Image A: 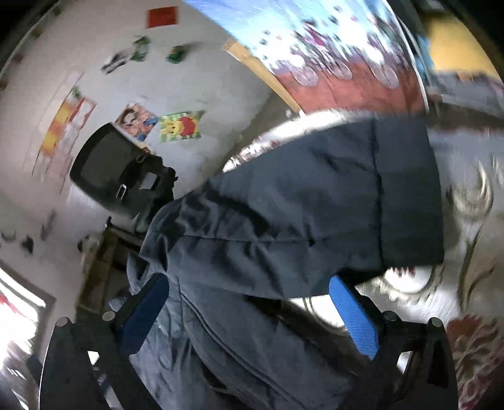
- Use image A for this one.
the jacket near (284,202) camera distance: 6.1 inches
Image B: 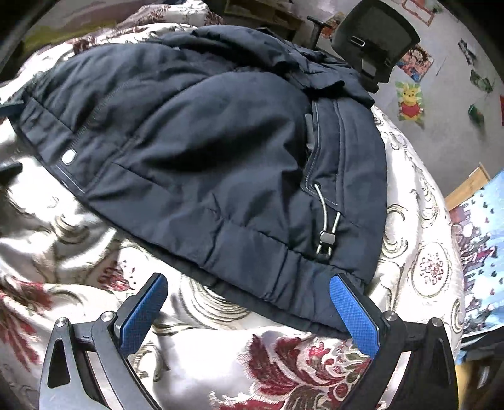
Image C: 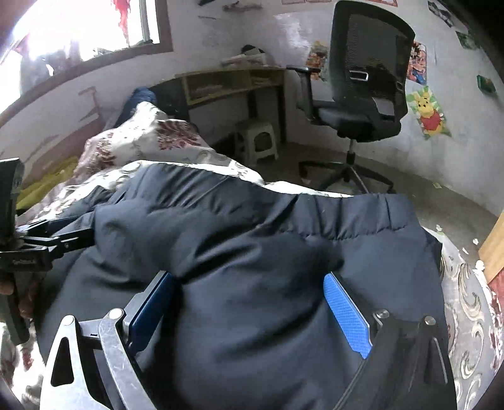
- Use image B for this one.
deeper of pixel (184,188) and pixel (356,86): Pixel (356,86)
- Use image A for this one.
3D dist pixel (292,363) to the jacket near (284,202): 5.1 inches
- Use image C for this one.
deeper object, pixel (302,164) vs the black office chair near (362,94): Pixel (302,164)
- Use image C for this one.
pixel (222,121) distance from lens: 55.0 inches
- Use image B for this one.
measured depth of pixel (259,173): 5.6 inches
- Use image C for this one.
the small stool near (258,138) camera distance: 51.8 inches
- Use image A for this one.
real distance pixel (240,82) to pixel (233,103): 10.3 inches
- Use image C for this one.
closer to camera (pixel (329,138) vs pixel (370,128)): Pixel (370,128)
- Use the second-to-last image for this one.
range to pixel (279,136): 5.8 inches
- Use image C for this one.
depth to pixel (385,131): 22.4 inches
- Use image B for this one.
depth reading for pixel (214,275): 4.3 inches
